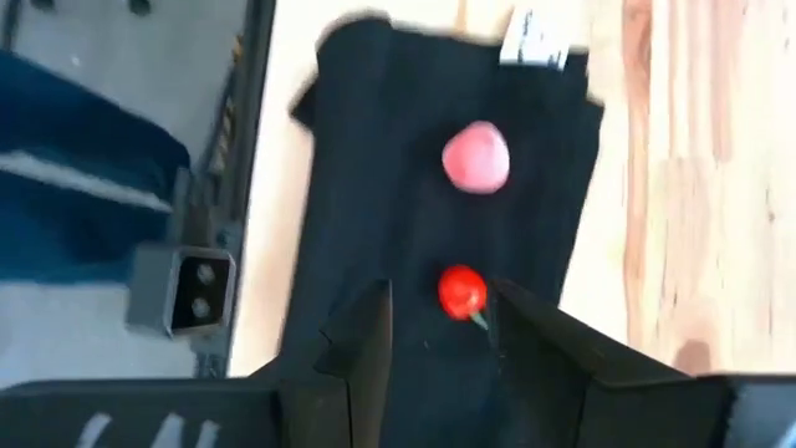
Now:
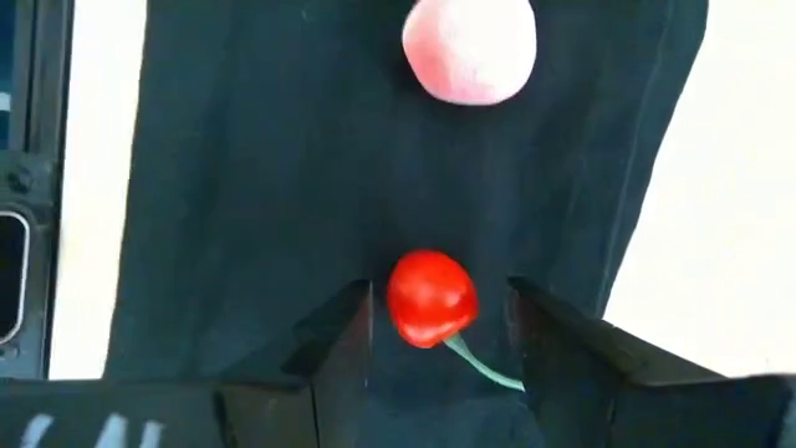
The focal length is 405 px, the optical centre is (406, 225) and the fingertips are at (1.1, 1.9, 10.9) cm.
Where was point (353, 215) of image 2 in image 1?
[418, 249]
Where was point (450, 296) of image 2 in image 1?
[473, 290]
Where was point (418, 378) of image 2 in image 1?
[457, 339]
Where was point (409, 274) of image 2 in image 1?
[450, 277]
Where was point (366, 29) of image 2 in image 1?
[423, 156]
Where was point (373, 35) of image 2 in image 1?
[427, 160]
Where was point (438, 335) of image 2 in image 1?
[467, 313]
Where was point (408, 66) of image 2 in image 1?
[446, 174]
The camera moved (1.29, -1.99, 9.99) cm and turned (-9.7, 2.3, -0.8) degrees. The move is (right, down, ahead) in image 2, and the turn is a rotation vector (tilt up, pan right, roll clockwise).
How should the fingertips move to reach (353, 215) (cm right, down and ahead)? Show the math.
Same point in image 1: (418, 249)
Lens distortion: small
Corrected for the turn = (418, 249) rotated by (9.7, -2.3, 0.8) degrees = (402, 180)
Shift in x = 402 - 353 = 49 px
Pixels from centre = 402 - 406 = -4 px
Depth = (focal length * move right - pixels from centre * move ahead) / shift = (405 * 1.29 - (-4) * 9.99) / 49 = (522.45 - (-39.96)) / 49 = 562.41 / 49 = 11.5 cm
Right of the camera = (x - centre x) * depth / focal length = (353 - 406) * 11.5 / 405 = -1.5 cm
Down from the camera = (y - centre y) * depth / focal length = (215 - 225) * 11.5 / 405 = -0.3 cm
From the fingertips = (right, down, depth) - fingertips = (-1.5, -0.3, 11.5) - (1.1, 1.9, 10.9) = (-2.6, -2.2, 0.6) cm
If I closed now, would that point be between the fingertips? maybe
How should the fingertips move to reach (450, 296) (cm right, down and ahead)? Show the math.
Same point in image 1: (473, 290)
Lens distortion: small
Corrected for the turn = (473, 290) rotated by (9.7, -2.3, 0.8) degrees = (455, 222)
Shift in y = 222 - 296 = -74 px
Pixels from centre = 222 - 225 = -3 px
Depth = (focal length * move down - pixels from centre * move ahead) / shift = (405 * (-1.99) - (-3) * 9.99) / (-74) = (-805.95 - (-29.97)) / (-74) = -775.98 / (-74) = 10.5 cm
Right of the camera = (x - centre x) * depth / focal length = (450 - 406) * 10.5 / 405 = 1.1 cm
Down from the camera = (y - centre y) * depth / focal length = (296 - 225) * 10.5 / 405 = 1.8 cm
From the fingertips = (right, down, depth) - fingertips = (1.1, 1.8, 10.5) - (1.1, 1.9, 10.9) = (0.0, -0.1, -0.4) cm
If I closed now, would that point be between the fingertips? yes
